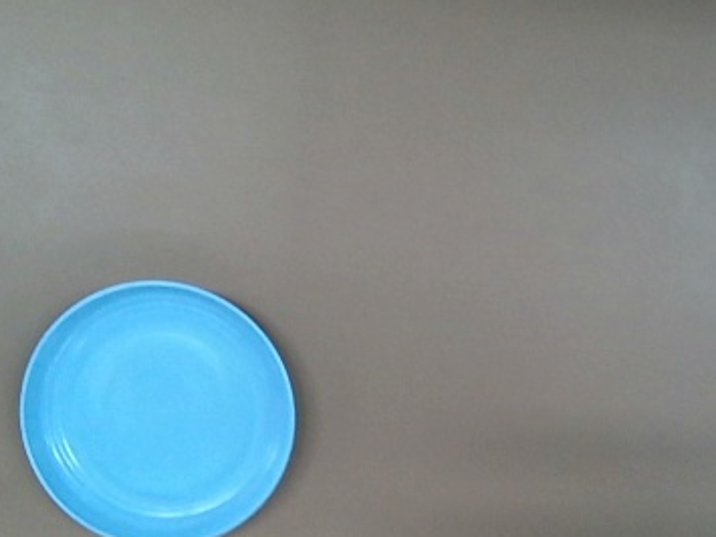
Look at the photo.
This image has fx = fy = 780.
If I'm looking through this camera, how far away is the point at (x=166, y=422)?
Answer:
57.5 cm
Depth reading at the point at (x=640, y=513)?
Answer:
59.4 cm
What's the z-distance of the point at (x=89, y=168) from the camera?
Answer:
57.7 cm
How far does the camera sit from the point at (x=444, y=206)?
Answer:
58.5 cm
